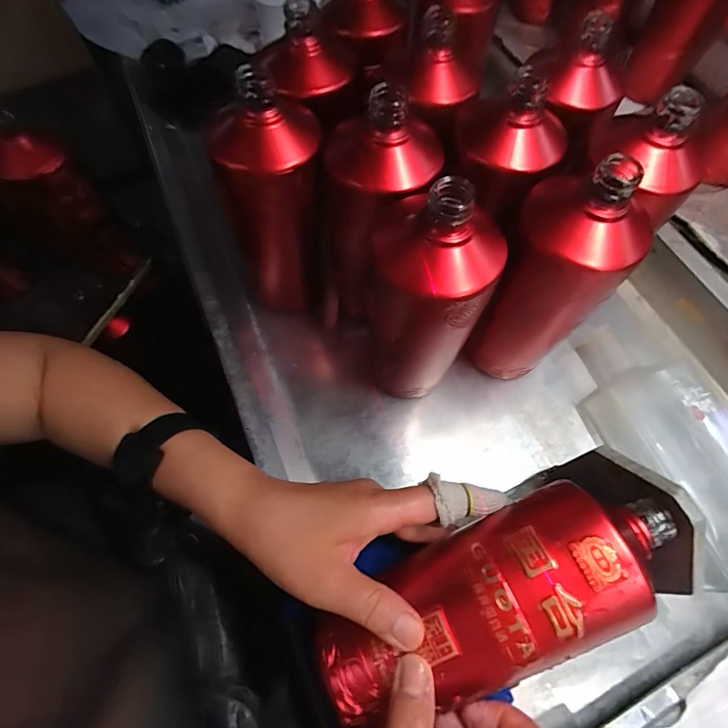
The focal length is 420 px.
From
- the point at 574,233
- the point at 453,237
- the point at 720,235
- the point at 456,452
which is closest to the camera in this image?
the point at 453,237

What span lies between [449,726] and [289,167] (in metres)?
0.36

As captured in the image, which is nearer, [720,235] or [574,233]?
[574,233]

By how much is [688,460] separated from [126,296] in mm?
697

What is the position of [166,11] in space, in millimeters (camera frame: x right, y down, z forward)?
(-285, -508, 598)

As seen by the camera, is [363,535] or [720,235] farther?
[720,235]

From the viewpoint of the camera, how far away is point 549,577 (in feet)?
0.72

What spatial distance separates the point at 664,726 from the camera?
294 millimetres

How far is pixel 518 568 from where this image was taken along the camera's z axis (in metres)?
0.23

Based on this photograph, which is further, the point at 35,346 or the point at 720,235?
the point at 720,235

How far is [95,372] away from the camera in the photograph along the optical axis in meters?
0.32

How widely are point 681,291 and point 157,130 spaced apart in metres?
0.67

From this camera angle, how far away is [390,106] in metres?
0.26

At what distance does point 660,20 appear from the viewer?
497mm

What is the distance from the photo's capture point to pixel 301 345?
1.406 feet

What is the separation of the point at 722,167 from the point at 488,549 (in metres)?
0.53

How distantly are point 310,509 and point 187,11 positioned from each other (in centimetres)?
71.5

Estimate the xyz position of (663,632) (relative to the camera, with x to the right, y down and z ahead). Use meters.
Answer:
(0.231, 0.207, 0.324)

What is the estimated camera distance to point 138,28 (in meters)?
0.61

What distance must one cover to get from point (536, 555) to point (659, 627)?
0.20 meters

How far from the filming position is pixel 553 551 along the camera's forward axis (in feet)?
0.74

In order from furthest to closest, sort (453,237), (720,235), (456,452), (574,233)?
(720,235), (456,452), (574,233), (453,237)

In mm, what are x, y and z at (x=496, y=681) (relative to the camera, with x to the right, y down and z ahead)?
(72, 172, 228)
